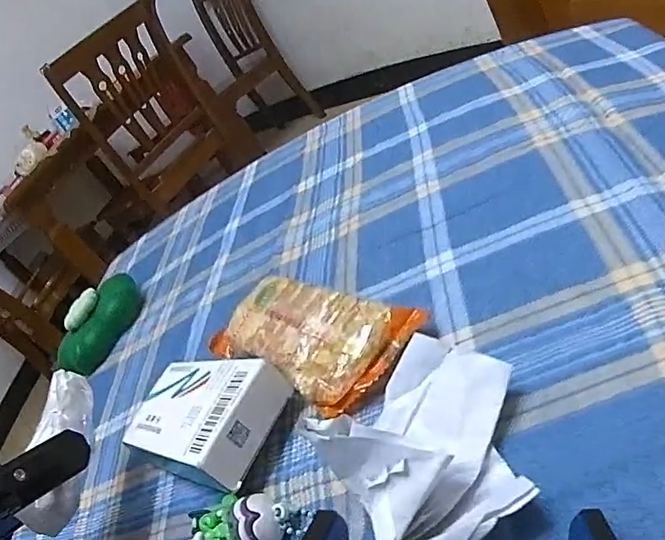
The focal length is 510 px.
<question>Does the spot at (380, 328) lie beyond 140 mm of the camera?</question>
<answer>yes</answer>
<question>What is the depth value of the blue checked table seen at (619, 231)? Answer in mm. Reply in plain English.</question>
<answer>The range from the camera to the blue checked table seen at (619, 231) is 171 mm.</answer>
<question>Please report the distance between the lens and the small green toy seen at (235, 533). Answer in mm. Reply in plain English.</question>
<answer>The camera's distance to the small green toy seen at (235, 533) comes out to 153 mm.</answer>
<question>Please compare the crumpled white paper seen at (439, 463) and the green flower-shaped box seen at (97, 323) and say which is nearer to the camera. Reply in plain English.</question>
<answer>Depth-wise, of the crumpled white paper seen at (439, 463) and the green flower-shaped box seen at (97, 323), the nearer is the crumpled white paper.</answer>
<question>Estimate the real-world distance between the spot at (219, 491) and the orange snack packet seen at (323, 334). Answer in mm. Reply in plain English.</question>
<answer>The Euclidean distance from the spot at (219, 491) to the orange snack packet seen at (323, 334) measures 73 mm.</answer>
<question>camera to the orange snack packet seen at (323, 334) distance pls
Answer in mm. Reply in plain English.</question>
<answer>Along the camera's viewing axis, the orange snack packet seen at (323, 334) is 193 mm out.</answer>
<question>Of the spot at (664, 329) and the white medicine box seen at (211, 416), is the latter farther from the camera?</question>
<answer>yes</answer>
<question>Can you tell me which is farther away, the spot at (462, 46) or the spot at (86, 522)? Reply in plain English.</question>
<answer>Depth comparison of the spot at (462, 46) and the spot at (86, 522): the farther is the spot at (462, 46).</answer>
